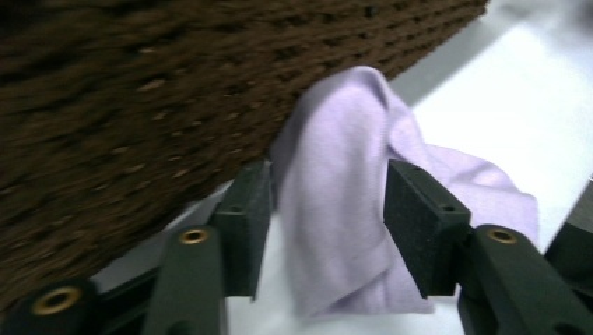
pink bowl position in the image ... Not in the image.
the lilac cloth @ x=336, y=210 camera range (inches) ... 6
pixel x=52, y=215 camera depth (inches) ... 4
